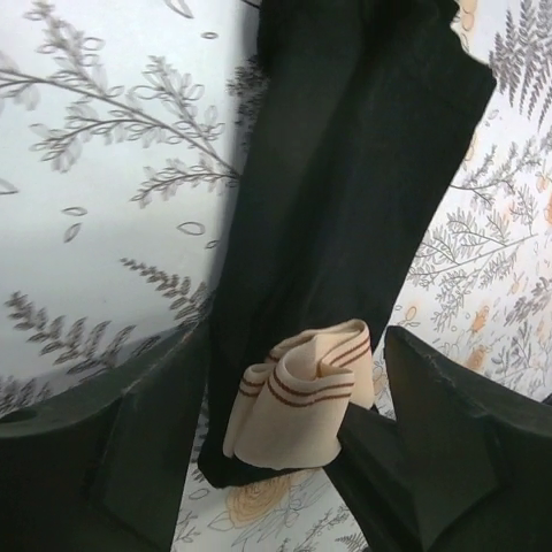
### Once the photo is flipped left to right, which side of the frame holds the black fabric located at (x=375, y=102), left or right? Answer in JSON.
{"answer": "left"}

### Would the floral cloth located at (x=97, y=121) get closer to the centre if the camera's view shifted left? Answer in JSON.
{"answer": "yes"}

